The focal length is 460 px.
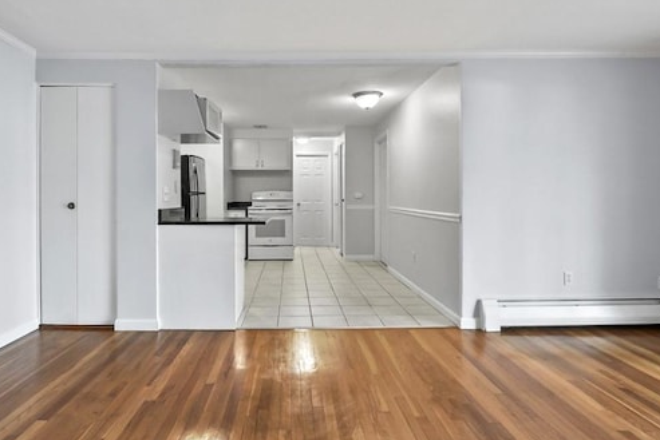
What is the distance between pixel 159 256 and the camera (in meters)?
3.71

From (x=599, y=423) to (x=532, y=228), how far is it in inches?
74.4

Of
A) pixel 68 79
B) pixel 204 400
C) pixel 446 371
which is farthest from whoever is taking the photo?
pixel 68 79

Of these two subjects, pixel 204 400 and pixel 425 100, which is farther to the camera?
pixel 425 100

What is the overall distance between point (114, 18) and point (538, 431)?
3.33 m

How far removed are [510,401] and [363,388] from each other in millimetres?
766

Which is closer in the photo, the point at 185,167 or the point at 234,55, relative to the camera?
the point at 234,55

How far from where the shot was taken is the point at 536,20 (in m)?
3.14

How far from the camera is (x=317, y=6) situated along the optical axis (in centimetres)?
275

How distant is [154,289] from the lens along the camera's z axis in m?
3.69

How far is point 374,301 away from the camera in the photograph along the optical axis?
4857 mm

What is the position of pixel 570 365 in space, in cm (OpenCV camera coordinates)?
(153, 92, 313)

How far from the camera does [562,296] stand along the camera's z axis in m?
4.02

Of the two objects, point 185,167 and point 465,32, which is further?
point 185,167

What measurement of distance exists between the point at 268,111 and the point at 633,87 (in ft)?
13.5

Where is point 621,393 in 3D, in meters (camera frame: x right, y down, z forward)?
(1.58, 0.94, 2.70)

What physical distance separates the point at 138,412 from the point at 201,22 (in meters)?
2.39

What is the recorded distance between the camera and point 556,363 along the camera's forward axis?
3.17m

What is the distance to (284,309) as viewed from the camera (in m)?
4.45

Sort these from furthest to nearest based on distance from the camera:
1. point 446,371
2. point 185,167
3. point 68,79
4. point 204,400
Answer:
point 185,167 → point 68,79 → point 446,371 → point 204,400

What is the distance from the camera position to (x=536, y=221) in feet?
13.0

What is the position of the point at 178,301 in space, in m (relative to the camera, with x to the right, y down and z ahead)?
(-1.25, 0.67, 3.75)

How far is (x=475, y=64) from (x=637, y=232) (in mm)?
1931
